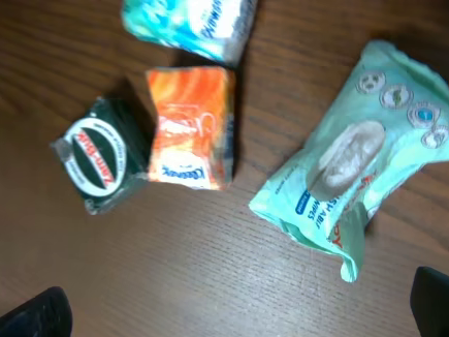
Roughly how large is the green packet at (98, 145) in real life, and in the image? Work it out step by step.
Actual span ~ 6.0 cm
Opposite edges: (82, 118), (128, 194)
Span in pixels = sqrt((128 - 82)**2 + (194 - 118)**2) = 89 px
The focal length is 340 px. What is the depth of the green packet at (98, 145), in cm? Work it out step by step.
Distance from the camera = focal length * actual span / span in pixels = 340 * 6.0 / 89 = 22.9 cm
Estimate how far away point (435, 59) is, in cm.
17.5
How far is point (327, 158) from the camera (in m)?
0.17
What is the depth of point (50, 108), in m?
0.27
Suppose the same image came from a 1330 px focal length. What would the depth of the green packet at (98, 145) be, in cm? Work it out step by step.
Distance from the camera = focal length * actual span / span in pixels = 1330 * 6.0 / 89 = 89.7 cm
